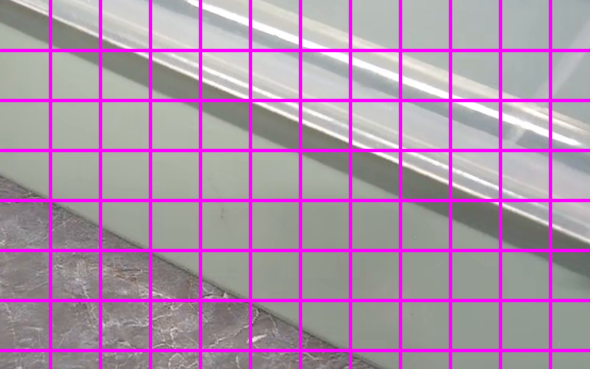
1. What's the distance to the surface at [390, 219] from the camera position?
Approximately 15.8 cm.
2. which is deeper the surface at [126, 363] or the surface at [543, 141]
The surface at [126, 363].
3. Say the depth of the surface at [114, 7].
Approximately 13.3 cm.
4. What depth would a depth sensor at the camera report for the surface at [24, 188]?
Approximately 21.6 cm.
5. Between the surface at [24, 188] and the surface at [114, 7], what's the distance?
Approximately 12.1 cm.
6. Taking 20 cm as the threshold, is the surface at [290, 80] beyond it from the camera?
No.
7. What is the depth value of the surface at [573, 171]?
Approximately 14.0 cm.
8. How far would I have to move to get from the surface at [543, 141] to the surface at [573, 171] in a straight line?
Approximately 0.9 cm.
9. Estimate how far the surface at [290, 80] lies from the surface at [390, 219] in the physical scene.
Approximately 4.9 cm.
